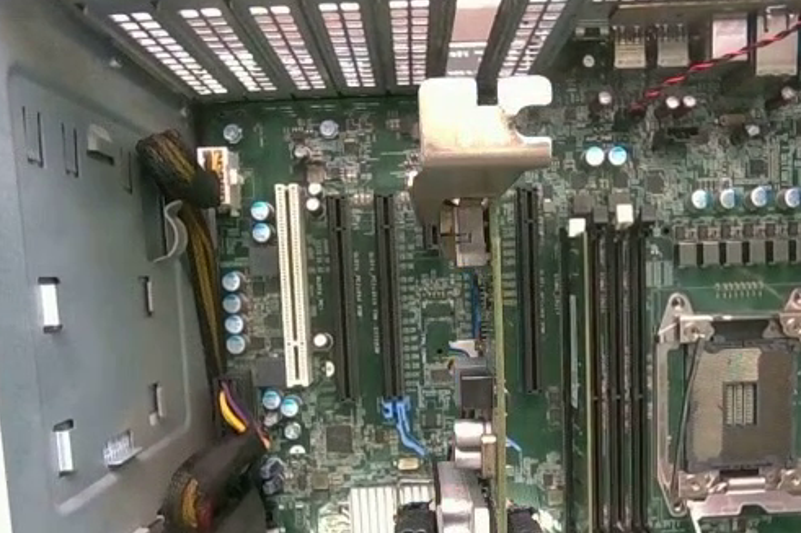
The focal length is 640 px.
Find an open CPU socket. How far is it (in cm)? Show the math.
Position in the image: (739, 403)
Opposite edges: (737, 314), (739, 506)
Size in pixels = sqrt((739 - 737)**2 + (506 - 314)**2) = 192 px
Physical size ~ 8.6 cm
Depth = focal length * physical size / size in pixels = 640 * 8.6 / 192 = 28.7 cm
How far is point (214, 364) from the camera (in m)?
0.278
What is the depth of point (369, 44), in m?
0.218
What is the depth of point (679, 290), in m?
0.285
